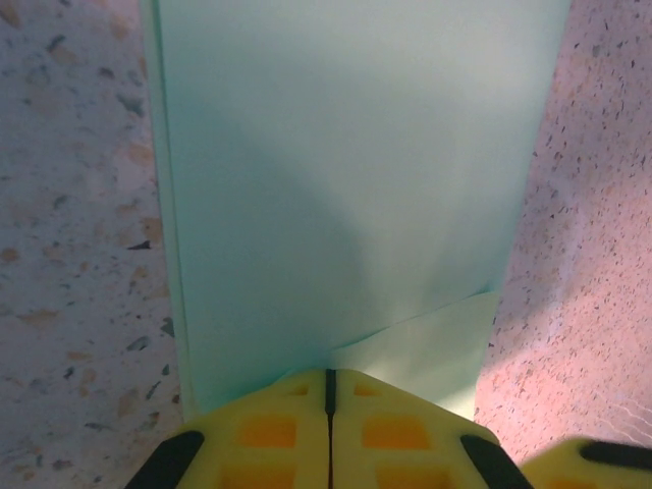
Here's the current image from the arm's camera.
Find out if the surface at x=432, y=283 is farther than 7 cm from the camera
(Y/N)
Y
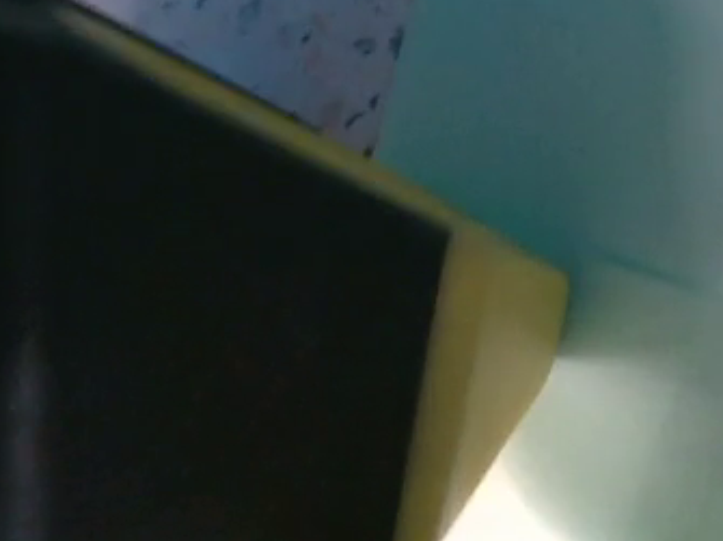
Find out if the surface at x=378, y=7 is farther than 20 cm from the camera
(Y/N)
N
